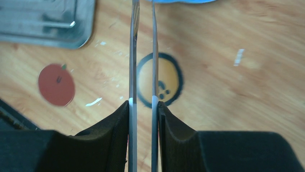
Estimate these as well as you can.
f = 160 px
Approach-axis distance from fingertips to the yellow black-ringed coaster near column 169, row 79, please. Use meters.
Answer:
Approximately 0.086 meters.
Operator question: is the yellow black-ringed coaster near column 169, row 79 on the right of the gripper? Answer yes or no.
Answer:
Yes.
